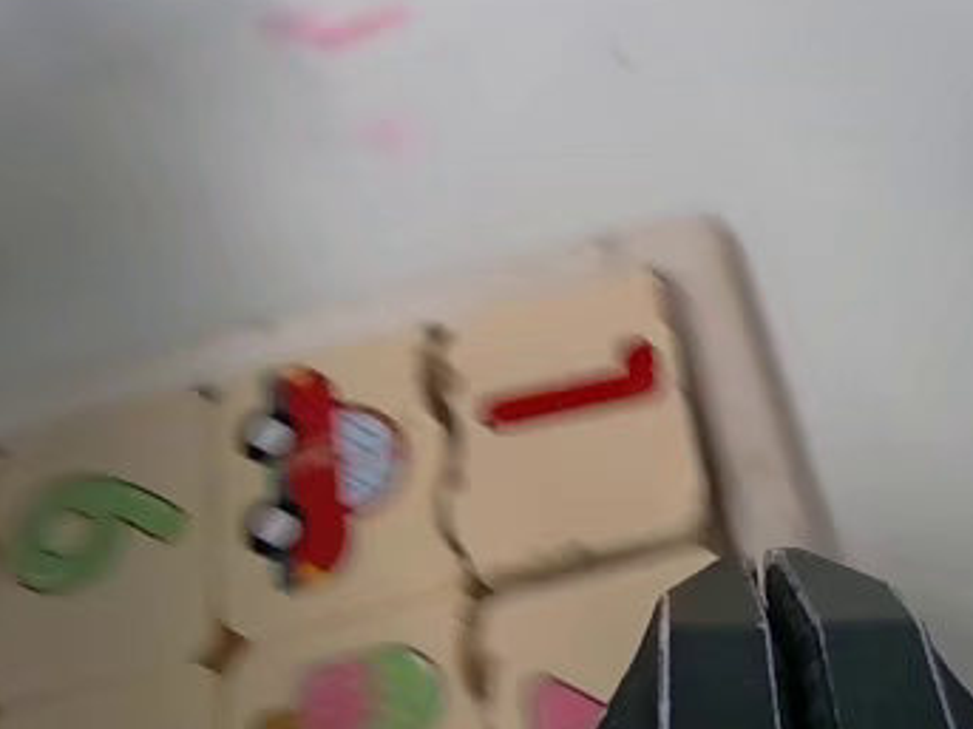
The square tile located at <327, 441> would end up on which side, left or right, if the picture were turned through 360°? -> left
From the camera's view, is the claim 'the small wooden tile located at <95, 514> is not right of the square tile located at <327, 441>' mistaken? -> no
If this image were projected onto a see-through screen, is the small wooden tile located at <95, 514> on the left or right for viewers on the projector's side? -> left
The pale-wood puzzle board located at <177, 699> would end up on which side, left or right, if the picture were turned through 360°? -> left
